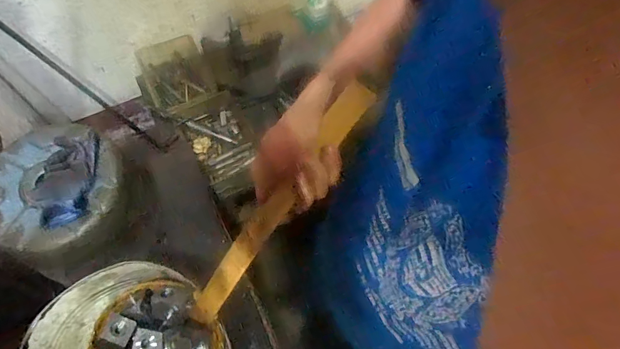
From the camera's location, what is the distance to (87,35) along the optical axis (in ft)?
3.529

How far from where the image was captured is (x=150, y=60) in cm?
111.3

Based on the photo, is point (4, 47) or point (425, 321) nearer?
point (425, 321)

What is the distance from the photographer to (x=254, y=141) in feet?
3.319

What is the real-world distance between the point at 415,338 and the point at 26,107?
1303 mm

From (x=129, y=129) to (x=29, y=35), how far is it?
50.8 cm

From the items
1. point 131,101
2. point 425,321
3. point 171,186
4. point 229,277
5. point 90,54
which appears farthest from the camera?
point 131,101

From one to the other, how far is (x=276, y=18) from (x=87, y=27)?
56.1cm

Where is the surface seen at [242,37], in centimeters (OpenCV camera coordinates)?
(-21.7, -42.1, 116.8)

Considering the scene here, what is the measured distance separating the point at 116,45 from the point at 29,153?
74.2 centimetres

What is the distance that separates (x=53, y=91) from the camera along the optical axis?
44.66 inches

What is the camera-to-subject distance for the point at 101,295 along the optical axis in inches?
18.37

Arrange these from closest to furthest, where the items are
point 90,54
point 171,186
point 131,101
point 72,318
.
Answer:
point 72,318
point 171,186
point 90,54
point 131,101

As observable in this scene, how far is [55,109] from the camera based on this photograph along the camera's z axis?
1.179m

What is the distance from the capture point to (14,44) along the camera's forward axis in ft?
3.140

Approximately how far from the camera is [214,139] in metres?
0.994

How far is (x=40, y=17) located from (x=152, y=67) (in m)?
0.314

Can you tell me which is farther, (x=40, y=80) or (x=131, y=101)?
(x=131, y=101)

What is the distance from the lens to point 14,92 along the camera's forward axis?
3.437 feet

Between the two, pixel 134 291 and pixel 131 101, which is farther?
pixel 131 101

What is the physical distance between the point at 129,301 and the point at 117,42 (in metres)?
1.024

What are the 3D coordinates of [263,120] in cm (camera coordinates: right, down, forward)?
(-13.5, -14.7, 104.3)

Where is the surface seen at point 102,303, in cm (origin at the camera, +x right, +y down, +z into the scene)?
(-28.2, 17.4, 48.2)
